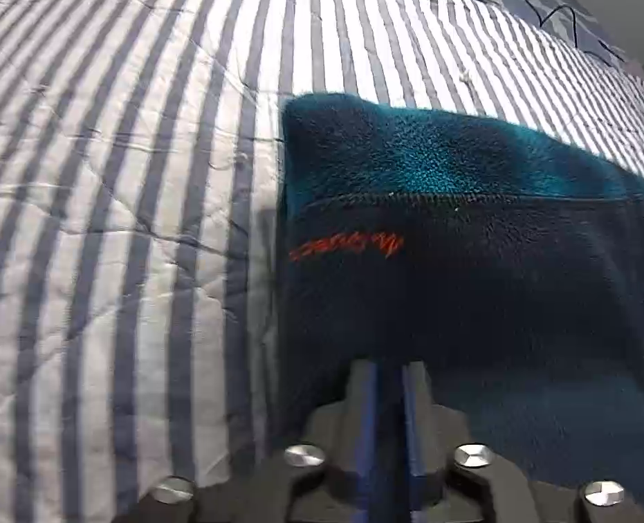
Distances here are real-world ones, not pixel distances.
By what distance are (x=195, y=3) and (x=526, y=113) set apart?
0.281 metres

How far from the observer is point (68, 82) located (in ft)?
0.649

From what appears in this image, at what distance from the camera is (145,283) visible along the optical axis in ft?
0.524

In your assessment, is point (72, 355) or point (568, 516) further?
point (72, 355)

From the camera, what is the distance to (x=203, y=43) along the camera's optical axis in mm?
243

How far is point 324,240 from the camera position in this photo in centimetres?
12.6

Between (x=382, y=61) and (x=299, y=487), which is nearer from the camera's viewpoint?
(x=299, y=487)

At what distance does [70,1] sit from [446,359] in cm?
35.9

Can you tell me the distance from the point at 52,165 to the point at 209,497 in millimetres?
175

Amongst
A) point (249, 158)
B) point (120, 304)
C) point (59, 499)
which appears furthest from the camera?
point (249, 158)

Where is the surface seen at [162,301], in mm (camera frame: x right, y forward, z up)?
(-64, 158, -15)

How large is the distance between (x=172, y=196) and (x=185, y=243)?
0.084ft

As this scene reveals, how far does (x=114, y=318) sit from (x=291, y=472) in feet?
0.359

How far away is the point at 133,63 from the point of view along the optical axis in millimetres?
218

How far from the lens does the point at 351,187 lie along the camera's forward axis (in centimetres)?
13.0

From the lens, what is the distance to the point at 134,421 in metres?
0.133

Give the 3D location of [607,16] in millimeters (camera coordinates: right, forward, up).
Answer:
(1296, 1406, 1187)

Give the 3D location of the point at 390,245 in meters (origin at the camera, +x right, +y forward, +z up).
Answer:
(0.021, 0.126, 0.005)

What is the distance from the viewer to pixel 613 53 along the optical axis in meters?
0.555

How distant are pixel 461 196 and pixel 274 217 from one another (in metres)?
0.089

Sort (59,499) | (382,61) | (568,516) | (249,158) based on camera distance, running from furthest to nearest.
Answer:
(382,61)
(249,158)
(59,499)
(568,516)

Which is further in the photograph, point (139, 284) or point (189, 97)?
point (189, 97)

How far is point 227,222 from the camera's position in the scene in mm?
184
